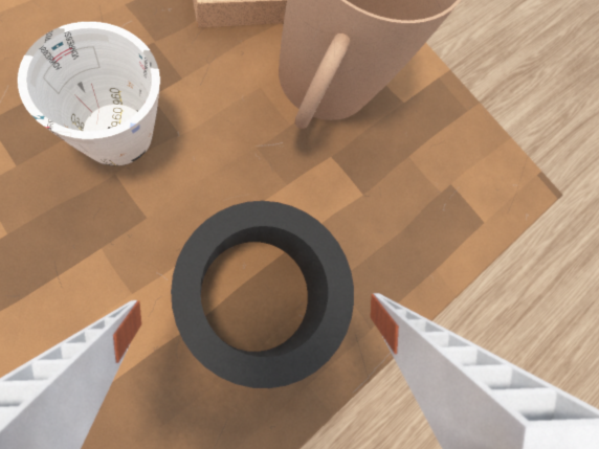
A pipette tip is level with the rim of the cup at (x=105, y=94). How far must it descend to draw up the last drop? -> around 6 cm
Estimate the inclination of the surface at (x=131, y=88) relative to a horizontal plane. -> around 79 degrees
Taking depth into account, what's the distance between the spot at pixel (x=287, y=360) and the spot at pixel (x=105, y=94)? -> around 22 cm
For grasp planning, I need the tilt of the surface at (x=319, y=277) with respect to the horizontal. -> around 90 degrees
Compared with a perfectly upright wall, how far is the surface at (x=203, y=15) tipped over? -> around 1 degree
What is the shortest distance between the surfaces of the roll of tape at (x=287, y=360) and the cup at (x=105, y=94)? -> around 7 cm
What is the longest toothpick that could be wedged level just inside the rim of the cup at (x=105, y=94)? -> around 7 cm
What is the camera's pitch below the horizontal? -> around 70 degrees
